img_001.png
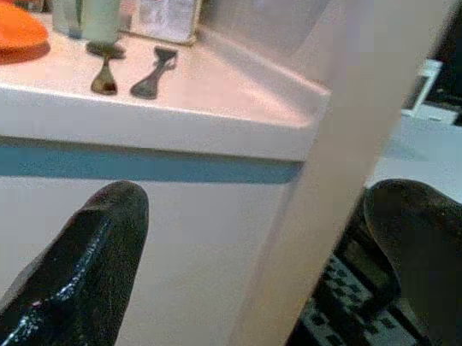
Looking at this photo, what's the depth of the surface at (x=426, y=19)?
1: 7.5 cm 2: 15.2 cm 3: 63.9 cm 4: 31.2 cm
4
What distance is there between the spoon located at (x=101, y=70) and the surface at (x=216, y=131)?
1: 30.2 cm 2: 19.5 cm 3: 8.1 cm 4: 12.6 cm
4
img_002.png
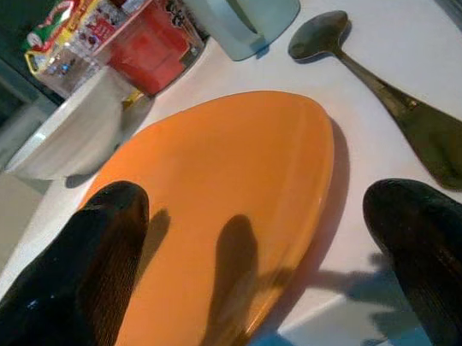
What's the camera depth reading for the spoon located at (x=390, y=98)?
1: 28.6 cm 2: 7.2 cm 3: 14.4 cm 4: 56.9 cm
3
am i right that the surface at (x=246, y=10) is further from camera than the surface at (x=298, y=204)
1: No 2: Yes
2
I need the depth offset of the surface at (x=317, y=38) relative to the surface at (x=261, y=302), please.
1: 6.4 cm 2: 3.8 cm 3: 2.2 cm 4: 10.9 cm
4
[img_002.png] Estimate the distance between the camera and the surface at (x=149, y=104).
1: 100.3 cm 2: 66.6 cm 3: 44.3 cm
3
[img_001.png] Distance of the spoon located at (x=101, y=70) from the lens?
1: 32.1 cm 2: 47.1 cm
1
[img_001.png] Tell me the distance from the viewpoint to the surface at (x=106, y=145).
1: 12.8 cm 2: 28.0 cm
2
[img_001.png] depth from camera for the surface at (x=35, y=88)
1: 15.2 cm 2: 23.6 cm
2
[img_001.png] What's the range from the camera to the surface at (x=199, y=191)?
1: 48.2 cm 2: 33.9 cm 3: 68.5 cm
2
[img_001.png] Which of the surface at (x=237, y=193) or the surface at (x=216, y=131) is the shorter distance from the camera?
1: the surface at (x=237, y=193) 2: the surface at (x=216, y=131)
2
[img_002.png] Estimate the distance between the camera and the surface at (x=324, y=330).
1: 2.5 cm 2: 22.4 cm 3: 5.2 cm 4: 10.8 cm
4
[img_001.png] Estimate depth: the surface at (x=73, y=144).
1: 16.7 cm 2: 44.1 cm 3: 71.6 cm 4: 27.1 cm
4
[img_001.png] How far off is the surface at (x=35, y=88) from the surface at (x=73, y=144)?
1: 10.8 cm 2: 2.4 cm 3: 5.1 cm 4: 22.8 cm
3
